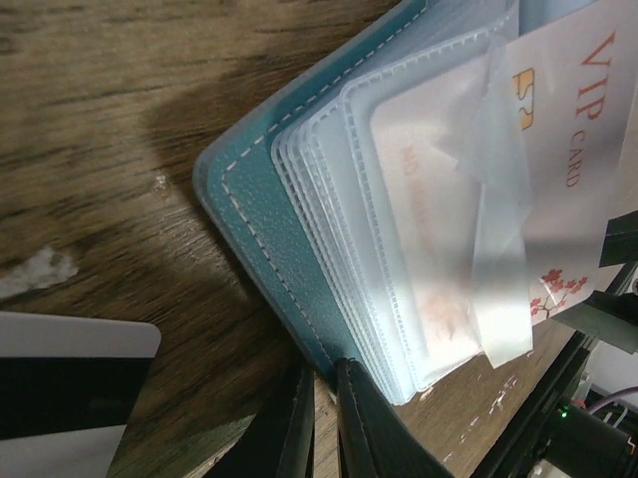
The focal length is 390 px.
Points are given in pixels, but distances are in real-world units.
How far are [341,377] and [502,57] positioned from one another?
0.223 feet

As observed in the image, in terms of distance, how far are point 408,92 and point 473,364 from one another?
6.46 inches

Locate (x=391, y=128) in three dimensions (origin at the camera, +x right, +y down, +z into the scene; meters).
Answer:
(0.011, -0.019, 0.065)

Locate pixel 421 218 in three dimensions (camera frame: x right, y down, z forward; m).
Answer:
(0.019, -0.005, 0.078)

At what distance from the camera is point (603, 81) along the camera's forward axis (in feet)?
0.237

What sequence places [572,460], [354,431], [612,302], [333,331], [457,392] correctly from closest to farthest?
[354,431] < [333,331] < [612,302] < [457,392] < [572,460]

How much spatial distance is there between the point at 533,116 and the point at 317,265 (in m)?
0.050

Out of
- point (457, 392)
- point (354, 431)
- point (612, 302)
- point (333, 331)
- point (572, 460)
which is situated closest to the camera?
point (354, 431)

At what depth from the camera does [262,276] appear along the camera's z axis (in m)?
0.069

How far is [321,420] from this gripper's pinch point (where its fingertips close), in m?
0.022

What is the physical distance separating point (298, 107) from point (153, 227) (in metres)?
0.029

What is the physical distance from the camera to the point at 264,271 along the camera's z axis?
0.225 feet

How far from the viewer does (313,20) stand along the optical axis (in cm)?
6.5

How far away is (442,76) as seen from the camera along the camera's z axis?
0.212 ft

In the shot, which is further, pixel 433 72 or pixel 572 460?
pixel 572 460

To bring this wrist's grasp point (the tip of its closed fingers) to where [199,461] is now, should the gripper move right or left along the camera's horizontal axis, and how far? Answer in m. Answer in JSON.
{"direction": "left", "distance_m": 0.027}

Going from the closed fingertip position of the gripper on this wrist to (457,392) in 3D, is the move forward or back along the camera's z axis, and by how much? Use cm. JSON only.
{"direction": "forward", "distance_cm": 9.4}

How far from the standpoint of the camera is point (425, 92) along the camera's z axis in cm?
6.5

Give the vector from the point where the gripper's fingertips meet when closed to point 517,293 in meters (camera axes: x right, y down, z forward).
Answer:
(0.051, -0.021, 0.008)

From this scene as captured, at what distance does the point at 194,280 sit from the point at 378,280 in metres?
0.037

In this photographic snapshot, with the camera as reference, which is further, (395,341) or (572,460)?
(572,460)

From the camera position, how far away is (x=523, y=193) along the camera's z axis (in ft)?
0.277

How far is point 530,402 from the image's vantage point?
0.349 meters

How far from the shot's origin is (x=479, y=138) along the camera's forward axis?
0.073 metres

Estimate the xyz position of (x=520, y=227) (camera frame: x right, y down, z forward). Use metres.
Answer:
(0.046, -0.003, 0.090)

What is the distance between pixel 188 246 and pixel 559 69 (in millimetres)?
71

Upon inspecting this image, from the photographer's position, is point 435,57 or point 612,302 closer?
point 435,57
